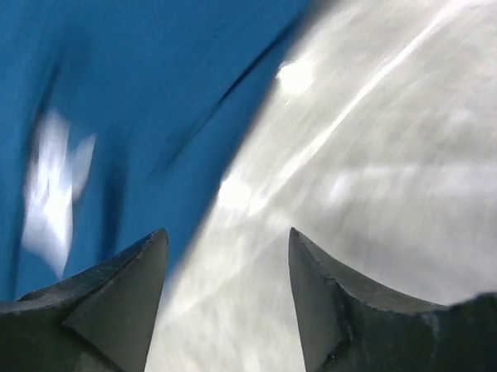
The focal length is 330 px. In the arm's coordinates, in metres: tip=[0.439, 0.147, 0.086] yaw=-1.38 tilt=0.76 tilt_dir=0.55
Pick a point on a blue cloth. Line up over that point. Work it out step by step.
Blue cloth: pixel (166, 79)
Where the gripper would land: (262, 209)
Gap right in the image ≈ -0.059 m
Gap up in the image ≈ 0.081 m
Image right, in the arm's axes = (cos(yaw), sin(yaw)) = (cos(-1.38), sin(-1.38)) = (0.190, -0.982)
Image up, in the arm's axes = (-sin(yaw), cos(yaw)) = (0.982, 0.190)
Move = gap right × image right + gap up × image up = -0.059 × (0.190, -0.982) + 0.081 × (0.982, 0.190) = (0.068, 0.073) m
New position = tip + move = (0.439, 0.147) + (0.068, 0.073) = (0.507, 0.220) m
Length of the move = √(0.068² + 0.073²) = 0.100 m
Already lined up (within 0.02 m)? 0.100 ≥ 0.02, so no
